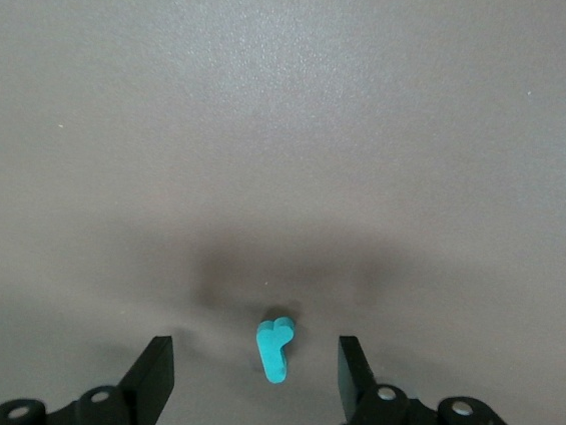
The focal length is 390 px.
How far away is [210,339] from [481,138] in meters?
0.14

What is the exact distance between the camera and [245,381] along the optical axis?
17.2cm

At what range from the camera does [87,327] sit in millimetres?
169

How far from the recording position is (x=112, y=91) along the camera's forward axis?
15.5 centimetres

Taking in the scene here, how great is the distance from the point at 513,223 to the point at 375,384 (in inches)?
3.69

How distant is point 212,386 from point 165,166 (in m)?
0.10

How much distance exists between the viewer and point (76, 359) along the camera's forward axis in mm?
171

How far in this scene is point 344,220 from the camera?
16.2 cm

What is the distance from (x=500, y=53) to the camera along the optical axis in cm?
15.2

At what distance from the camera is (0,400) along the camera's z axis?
6.84 inches

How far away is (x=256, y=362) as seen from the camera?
0.17 metres

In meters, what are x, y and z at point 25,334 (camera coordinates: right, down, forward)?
(-0.114, 0.054, 0.169)

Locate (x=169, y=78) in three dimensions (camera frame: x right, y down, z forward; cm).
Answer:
(-4.5, -5.4, 15.4)

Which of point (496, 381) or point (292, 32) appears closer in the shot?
point (292, 32)

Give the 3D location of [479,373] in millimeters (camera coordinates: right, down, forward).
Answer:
(86, 71, 171)

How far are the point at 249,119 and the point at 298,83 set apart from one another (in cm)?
2.4

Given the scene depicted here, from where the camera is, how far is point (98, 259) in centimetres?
16.4
